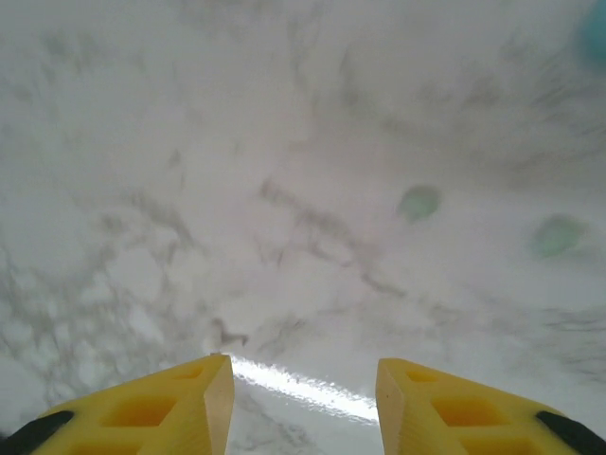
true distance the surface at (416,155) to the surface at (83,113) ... 289 mm.
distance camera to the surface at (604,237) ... 207 mm.
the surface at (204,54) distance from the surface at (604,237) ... 298 mm.
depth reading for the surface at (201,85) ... 293 mm.
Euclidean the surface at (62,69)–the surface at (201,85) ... 153 mm.
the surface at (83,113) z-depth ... 330 mm.
